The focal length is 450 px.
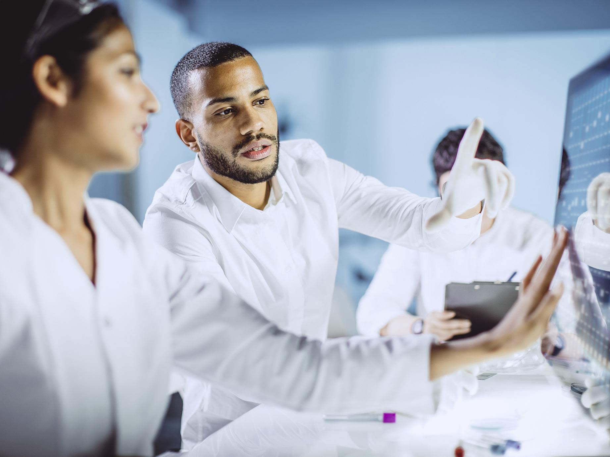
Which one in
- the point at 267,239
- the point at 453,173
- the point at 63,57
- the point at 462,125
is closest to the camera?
the point at 63,57

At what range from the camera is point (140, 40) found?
0.94m

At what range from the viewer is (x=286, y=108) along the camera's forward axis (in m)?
1.47

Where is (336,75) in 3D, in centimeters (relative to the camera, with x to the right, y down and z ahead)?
(10, -49, 144)

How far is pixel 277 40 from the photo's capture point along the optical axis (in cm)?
127

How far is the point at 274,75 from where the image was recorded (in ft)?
4.42

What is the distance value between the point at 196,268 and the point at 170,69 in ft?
1.62

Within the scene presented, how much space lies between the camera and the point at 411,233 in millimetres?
1180

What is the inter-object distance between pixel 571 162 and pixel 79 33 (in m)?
1.31

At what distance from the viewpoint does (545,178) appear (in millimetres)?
1385

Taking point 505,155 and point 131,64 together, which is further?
point 505,155

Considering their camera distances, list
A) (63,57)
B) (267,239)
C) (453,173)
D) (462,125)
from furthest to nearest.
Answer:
(462,125) → (267,239) → (453,173) → (63,57)

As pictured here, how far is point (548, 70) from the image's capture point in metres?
1.38

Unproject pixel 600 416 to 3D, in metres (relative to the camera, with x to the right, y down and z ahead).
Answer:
(0.69, 0.44, 1.05)

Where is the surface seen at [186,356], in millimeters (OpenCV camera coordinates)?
(-222, 241, 836)

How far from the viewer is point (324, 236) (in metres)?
1.29

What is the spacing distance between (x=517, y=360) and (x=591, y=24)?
101 cm

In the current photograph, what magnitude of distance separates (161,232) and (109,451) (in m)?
0.49

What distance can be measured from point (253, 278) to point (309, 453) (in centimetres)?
43

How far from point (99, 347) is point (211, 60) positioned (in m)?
0.68

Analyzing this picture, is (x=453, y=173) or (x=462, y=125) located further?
(x=462, y=125)

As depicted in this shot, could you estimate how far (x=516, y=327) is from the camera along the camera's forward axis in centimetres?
75
